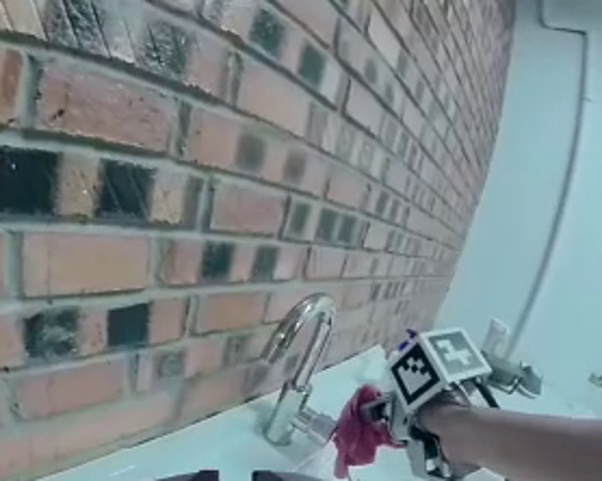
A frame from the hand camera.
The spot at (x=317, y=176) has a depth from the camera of 17.5 in.
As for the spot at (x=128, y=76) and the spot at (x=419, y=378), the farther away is the spot at (x=419, y=378).
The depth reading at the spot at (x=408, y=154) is 26.6 in.
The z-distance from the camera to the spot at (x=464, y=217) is 52.7 in.
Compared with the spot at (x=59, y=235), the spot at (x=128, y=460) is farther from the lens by 3.0 in.
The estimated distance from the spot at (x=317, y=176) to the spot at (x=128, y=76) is 10.6 in.
